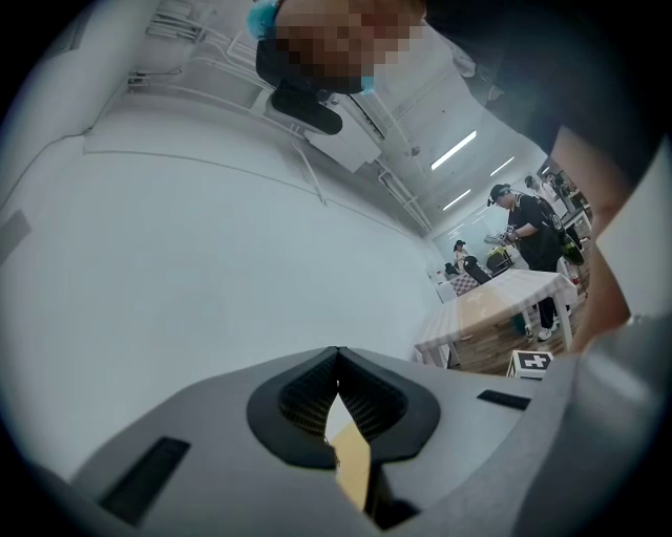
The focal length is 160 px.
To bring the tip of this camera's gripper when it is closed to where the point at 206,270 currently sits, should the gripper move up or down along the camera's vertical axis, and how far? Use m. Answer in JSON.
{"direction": "up", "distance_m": 0.050}

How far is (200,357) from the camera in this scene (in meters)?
0.322

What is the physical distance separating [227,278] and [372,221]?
1.854m

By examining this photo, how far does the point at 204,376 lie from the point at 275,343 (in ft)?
0.805

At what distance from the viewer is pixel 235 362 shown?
15.02 inches

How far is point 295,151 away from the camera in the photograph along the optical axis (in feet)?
5.133

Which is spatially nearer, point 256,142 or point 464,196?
point 256,142

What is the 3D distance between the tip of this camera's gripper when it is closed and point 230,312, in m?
0.493

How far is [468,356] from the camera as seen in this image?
151.3 cm

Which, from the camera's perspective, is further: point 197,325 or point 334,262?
point 334,262

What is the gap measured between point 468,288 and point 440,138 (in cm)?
327.9

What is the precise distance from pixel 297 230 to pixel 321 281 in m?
0.336

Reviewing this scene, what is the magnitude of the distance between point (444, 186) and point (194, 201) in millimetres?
5947

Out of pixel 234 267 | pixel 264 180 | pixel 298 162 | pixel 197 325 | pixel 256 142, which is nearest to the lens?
pixel 197 325

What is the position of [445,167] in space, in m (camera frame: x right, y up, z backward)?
(2.959, 2.775, -3.359)

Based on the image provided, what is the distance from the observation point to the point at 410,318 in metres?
1.334

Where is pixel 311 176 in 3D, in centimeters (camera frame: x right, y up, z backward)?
(-25.4, 92.8, -144.4)

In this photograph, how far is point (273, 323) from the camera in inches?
20.82

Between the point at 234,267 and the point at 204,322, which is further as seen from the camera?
the point at 234,267

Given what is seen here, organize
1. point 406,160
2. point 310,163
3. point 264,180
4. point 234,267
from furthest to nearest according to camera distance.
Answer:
point 406,160, point 310,163, point 264,180, point 234,267

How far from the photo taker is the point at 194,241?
456 millimetres

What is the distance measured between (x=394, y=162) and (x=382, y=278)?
9.670 feet

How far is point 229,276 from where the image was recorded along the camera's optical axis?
1.639 ft

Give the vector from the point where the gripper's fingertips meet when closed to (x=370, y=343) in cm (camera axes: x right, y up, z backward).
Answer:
(17.7, -35.9, -70.8)

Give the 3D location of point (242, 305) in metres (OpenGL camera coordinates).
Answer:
(-0.321, -0.125, -0.484)

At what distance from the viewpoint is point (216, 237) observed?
0.528 meters

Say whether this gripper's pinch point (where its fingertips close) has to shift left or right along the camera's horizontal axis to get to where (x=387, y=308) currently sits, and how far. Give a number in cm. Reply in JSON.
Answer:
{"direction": "right", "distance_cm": 37.9}
